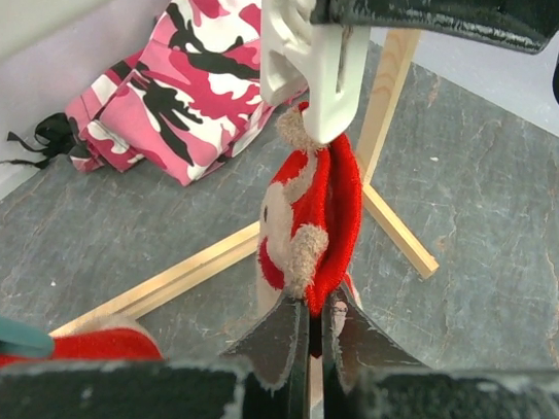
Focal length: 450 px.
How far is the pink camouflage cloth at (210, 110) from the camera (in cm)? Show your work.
Physical size ≈ 16.2 cm
Opposite edges: (142, 49), (249, 145)
Size in the image = sqrt((249 - 142)^2 + (145 - 49)^2) = 144 px
Depth = focal length * physical size / size in the image = 450 * 16.2 / 144 = 50.6 cm
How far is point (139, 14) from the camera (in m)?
0.56
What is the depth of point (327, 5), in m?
0.07
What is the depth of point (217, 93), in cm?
53.8
